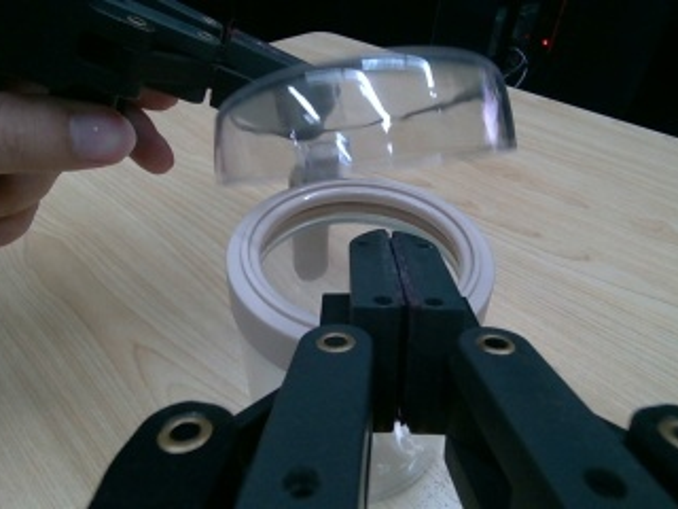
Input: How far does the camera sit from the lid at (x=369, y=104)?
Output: 131mm
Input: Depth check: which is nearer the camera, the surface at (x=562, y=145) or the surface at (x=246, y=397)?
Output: the surface at (x=246, y=397)
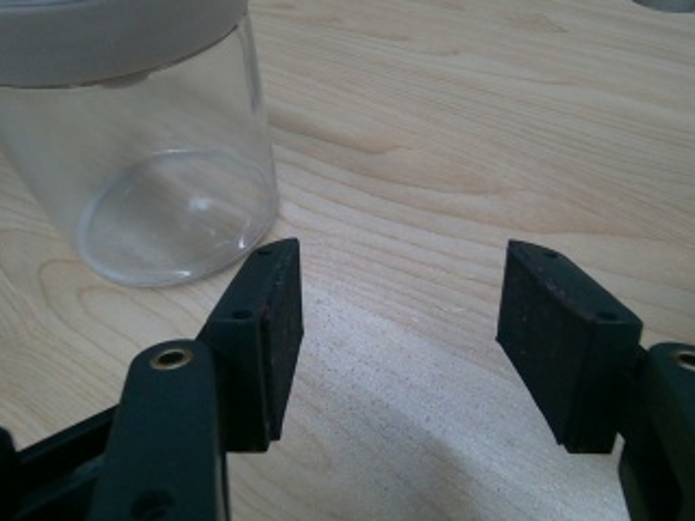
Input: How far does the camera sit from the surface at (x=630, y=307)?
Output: 154mm
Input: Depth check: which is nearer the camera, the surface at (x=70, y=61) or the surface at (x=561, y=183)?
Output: the surface at (x=70, y=61)
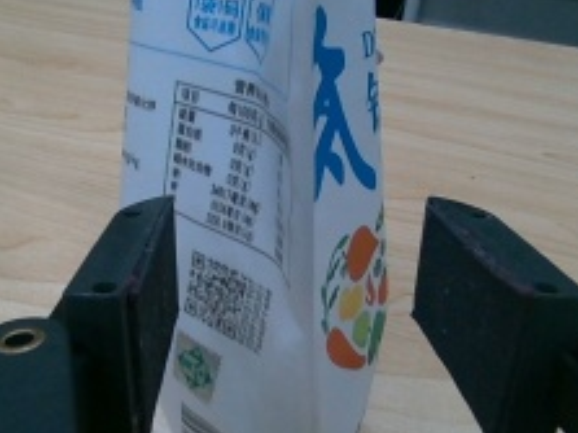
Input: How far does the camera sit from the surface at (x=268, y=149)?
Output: 96mm
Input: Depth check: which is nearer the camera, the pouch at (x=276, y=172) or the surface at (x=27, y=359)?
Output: the surface at (x=27, y=359)
